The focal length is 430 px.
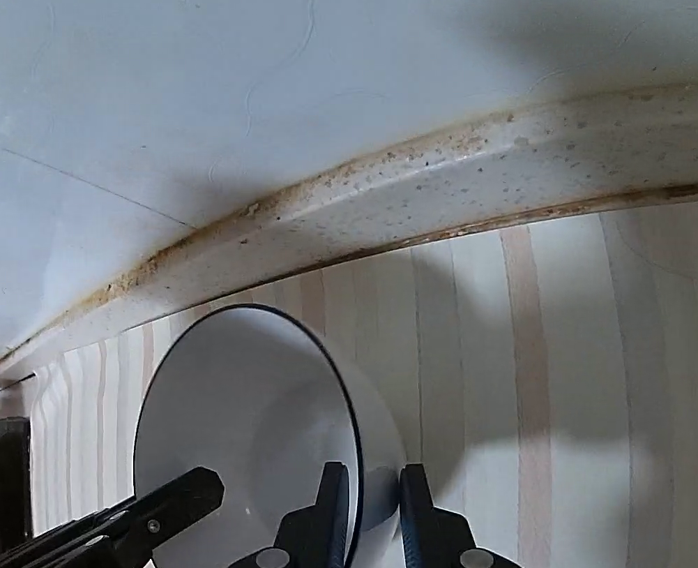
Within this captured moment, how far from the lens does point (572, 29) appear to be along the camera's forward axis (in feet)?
0.297

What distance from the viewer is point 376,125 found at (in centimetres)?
13.8

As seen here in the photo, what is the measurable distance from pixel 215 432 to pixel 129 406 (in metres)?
0.141

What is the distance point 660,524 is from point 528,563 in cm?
4.8

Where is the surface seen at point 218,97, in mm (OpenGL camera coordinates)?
(-41, 60, -122)

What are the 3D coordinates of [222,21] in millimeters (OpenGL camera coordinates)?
(-33, 71, -94)

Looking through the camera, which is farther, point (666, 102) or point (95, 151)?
point (95, 151)

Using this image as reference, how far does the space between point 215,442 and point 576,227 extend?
16.8 cm

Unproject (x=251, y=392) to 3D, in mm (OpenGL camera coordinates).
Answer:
(-40, -43, -168)

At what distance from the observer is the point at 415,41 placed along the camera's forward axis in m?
0.104

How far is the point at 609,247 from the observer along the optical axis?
0.132m

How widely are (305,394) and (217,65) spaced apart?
0.413ft

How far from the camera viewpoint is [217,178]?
0.533ft

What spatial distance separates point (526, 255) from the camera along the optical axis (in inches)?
5.86

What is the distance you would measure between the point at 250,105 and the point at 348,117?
0.032 meters

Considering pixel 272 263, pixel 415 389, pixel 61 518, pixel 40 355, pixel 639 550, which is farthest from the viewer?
pixel 40 355

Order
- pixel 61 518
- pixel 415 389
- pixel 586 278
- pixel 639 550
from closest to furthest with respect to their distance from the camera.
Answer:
1. pixel 639 550
2. pixel 586 278
3. pixel 415 389
4. pixel 61 518

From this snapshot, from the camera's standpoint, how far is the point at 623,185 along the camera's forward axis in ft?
0.431

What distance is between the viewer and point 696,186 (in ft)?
0.388

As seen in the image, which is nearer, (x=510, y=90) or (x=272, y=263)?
(x=510, y=90)

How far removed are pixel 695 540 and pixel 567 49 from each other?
0.155 m

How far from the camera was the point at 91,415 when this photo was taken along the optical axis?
11.84 inches

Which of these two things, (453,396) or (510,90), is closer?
(510,90)
